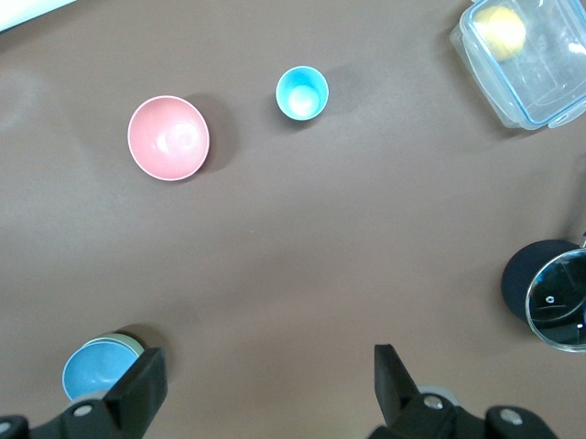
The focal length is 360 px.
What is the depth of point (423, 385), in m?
0.675
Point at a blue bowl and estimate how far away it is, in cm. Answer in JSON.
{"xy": [302, 93], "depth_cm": 59.2}
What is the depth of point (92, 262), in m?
0.675
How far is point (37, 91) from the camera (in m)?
0.624
